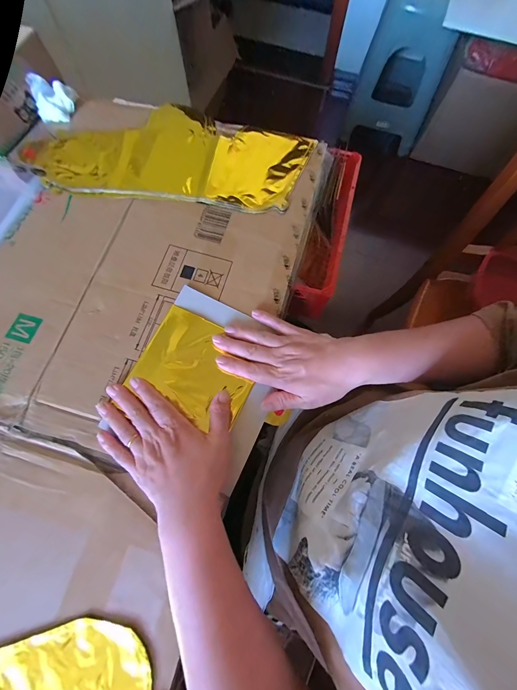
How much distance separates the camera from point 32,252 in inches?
14.91

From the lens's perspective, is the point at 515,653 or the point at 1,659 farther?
the point at 1,659

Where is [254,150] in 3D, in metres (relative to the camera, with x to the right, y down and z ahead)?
(-0.006, -0.299, 0.435)

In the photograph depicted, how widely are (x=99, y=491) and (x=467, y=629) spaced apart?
31.0 cm

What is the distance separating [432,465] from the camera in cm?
19.5

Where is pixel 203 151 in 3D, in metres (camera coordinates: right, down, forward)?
(-0.084, -0.295, 0.431)

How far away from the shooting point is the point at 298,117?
153.4cm

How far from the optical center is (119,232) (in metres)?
0.384

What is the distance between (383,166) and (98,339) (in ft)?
5.947

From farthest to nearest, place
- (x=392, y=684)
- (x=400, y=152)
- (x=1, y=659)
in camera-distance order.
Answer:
1. (x=400, y=152)
2. (x=1, y=659)
3. (x=392, y=684)

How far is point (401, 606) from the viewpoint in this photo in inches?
6.18

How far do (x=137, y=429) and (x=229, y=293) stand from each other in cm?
19.4

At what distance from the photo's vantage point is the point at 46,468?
29.9 centimetres

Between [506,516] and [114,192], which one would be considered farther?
[114,192]

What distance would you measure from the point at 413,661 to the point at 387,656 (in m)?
0.017

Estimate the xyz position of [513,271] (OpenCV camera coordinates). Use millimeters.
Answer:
(646, -185, 715)

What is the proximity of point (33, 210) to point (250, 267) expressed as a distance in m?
0.327

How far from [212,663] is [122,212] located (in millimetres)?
480

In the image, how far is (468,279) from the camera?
771 millimetres

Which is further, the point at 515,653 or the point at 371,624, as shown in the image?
the point at 371,624

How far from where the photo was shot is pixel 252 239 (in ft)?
1.285

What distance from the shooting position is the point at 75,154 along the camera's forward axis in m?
0.427

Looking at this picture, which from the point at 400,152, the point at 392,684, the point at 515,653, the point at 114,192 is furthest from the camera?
the point at 400,152
